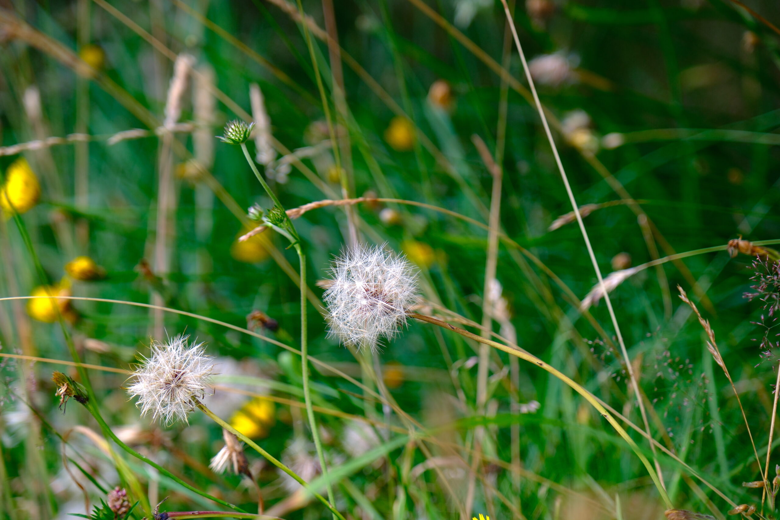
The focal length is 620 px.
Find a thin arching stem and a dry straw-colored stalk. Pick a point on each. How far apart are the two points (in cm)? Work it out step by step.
Thin arching stem: at (565, 380), depth ≈ 21.4 cm
Dry straw-colored stalk: at (722, 365), depth ≈ 21.6 cm
Gap in the image plane ≈ 5.6 cm
Depth gap = 21.6 - 21.4 = 0.2 cm
Distance = √(gap in the image plane² + depth gap²) = √(5.6² + 0.2²) = 5.6 cm
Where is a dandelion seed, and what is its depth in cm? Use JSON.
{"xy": [370, 295], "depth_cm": 22.0}
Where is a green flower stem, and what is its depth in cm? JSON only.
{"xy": [303, 327], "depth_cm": 21.3}
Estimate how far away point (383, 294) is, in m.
0.218
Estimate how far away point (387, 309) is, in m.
0.215
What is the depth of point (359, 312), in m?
0.219
